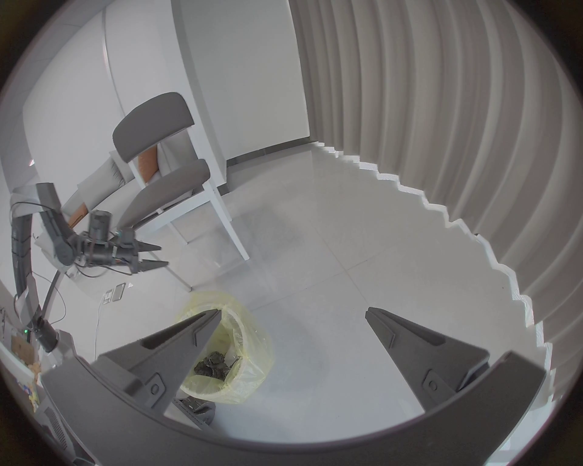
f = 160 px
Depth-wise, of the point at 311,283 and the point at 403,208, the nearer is the point at 311,283.
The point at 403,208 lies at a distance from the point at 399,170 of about 0.34 m.
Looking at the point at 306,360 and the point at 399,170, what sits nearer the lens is the point at 306,360.
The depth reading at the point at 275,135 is 1.76 m.
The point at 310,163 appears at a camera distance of 1.45 m.
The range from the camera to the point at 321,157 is 1.51 m.
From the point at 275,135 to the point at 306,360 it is 2.11 m.
